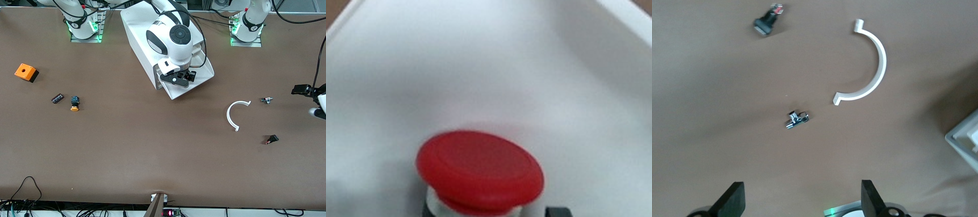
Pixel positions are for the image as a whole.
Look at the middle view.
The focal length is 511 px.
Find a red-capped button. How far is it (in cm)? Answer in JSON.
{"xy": [480, 174], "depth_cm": 15.0}
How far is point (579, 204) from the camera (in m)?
0.17
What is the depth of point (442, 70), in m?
0.16
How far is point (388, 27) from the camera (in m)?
0.16
